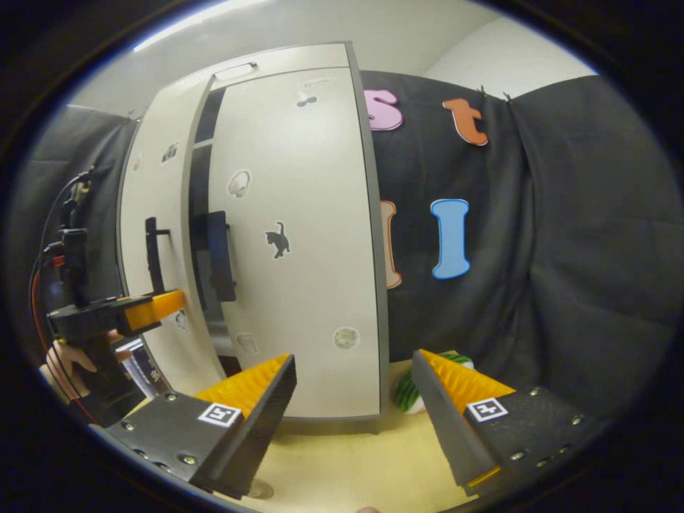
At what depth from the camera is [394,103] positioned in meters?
0.606

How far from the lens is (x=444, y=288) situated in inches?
27.34

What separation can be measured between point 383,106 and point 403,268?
0.634 metres

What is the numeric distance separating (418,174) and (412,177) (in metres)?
0.022

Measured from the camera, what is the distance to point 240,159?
0.292 m

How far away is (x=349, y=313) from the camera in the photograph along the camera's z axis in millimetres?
314

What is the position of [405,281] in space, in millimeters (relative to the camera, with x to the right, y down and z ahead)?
(200, 91, 699)

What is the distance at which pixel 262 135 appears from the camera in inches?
11.39

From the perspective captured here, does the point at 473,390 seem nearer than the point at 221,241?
Yes

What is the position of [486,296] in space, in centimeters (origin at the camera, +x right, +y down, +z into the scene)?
(51.7, 15.8, 68.8)

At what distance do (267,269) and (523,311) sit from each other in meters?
0.953

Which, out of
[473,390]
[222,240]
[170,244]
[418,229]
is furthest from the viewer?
[418,229]

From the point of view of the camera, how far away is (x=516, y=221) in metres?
0.629

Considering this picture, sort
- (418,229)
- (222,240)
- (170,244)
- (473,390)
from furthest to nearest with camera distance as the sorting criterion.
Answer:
(418,229), (222,240), (170,244), (473,390)

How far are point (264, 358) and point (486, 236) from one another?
2.481 ft

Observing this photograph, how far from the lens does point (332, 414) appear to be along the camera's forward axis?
1.110 ft

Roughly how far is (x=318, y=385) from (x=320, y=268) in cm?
22.9

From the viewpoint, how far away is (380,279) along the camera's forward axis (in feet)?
1.018

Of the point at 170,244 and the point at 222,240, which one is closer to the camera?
the point at 170,244

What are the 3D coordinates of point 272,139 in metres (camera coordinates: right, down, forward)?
(-0.106, -0.201, 0.290)

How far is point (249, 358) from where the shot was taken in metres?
0.319

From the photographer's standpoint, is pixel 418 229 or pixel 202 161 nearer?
pixel 202 161

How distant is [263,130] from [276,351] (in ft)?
1.284
